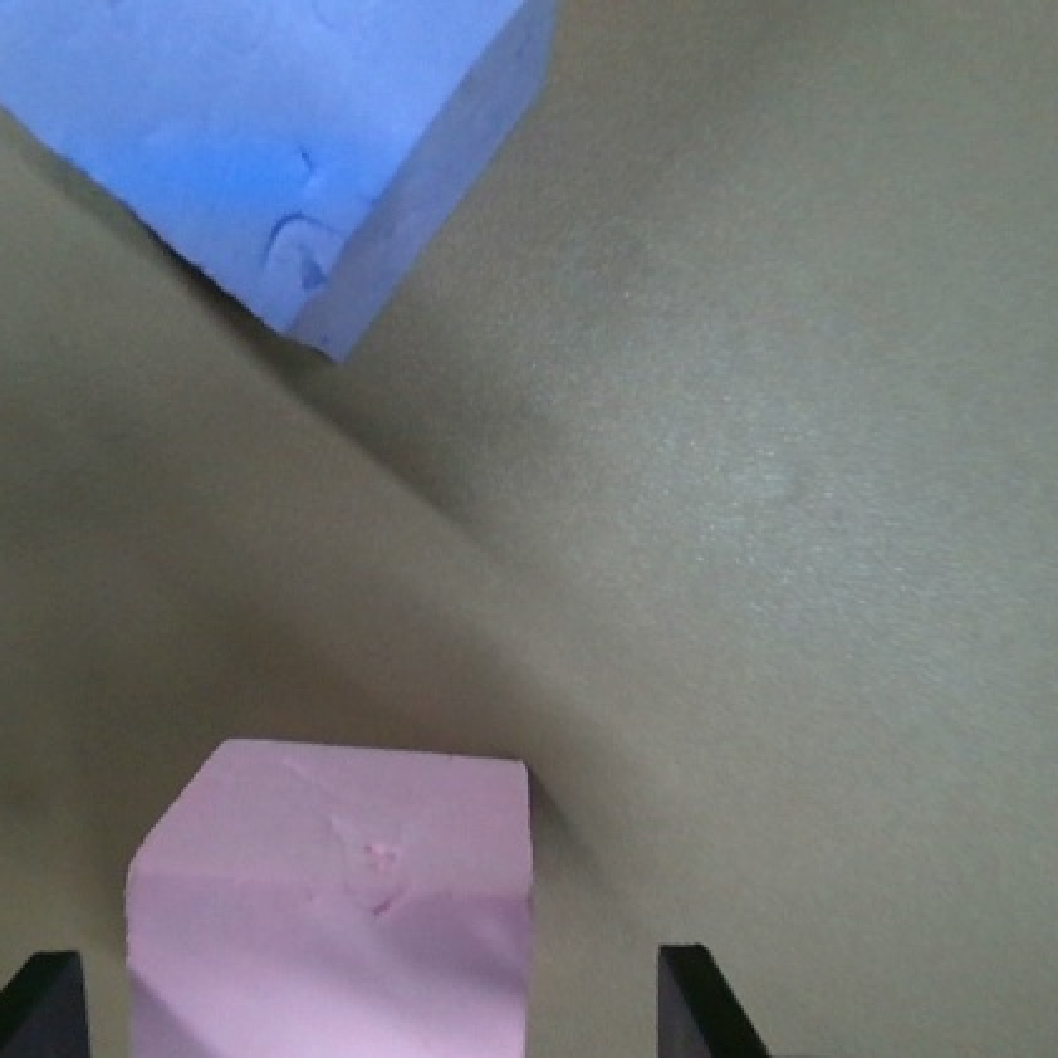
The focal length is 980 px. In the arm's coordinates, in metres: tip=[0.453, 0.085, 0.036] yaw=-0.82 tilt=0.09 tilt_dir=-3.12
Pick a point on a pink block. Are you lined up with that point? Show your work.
Pink block: pixel (327, 903)
Where the gripper would land: (373, 961)
Gap right in the picture: about -0.004 m
Gap up in the picture: about 0.020 m
Picture right, in the arm's axes = (cos(yaw), sin(yaw)) = (cos(-0.82), sin(-0.82)) = (0.682, -0.731)
Picture up, in the arm's axes = (-sin(yaw), cos(yaw)) = (0.731, 0.682)
Move = gap right * picture right + gap up * picture up = -0.004 * (0.682, -0.731) + 0.020 * (0.731, 0.682) = (0.012, 0.017) m
New position = tip + move = (0.453, 0.085) + (0.012, 0.017) = (0.465, 0.102) m
Length of the move = sqrt(0.012^2 + 0.017^2) = 0.021 m
Lined up (within 0.02 m)? 0.021 >= 0.02, so no
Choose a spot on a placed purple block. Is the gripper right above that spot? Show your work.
Placed purple block: pixel (295, 139)
Where the gripper would land: (373, 961)
Gap right in the picture: about -0.006 m
Gap up in the picture: about 0.126 m
Picture right, in the arm's axes = (cos(yaw), sin(yaw)) = (cos(-0.82), sin(-0.82)) = (0.682, -0.731)
Picture up, in the arm's axes = (-sin(yaw), cos(yaw)) = (0.731, 0.682)
Move = gap right * picture right + gap up * picture up = -0.006 * (0.682, -0.731) + 0.126 * (0.731, 0.682) = (0.088, 0.090) m
New position = tip + move = (0.453, 0.085) + (0.088, 0.090) = (0.541, 0.175) m
Length of the move = sqrt(0.088^2 + 0.090^2) = 0.126 m
Lined up (within 0.02 m)? 0.126 >= 0.02, so no
